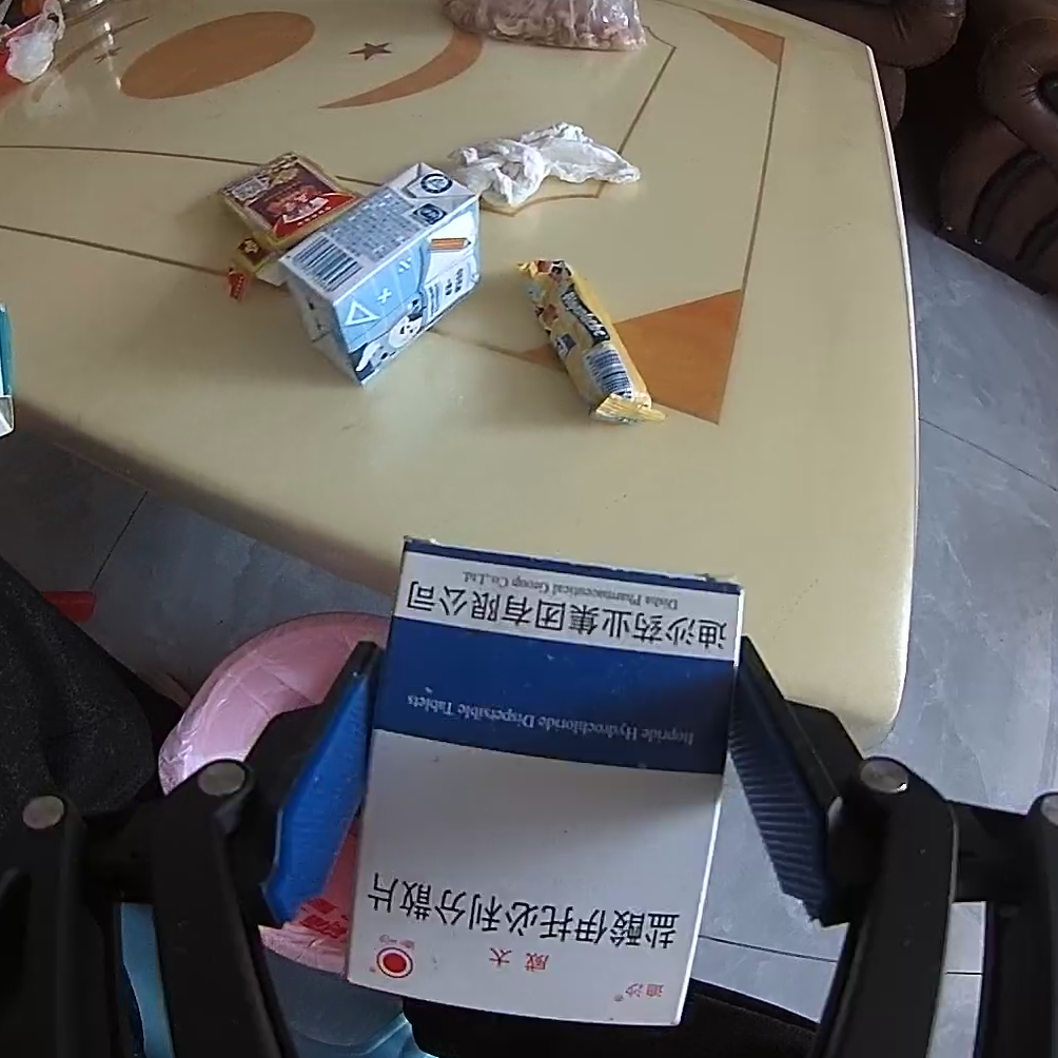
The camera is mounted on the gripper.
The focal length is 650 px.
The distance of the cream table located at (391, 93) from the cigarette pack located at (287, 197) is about 17 centimetres.
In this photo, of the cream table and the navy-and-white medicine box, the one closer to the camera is the navy-and-white medicine box.
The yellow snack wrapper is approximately 3 centimetres in width.
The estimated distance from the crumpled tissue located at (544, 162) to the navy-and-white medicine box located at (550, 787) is 35 centimetres.
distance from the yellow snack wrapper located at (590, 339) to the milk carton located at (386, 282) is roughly 9 centimetres
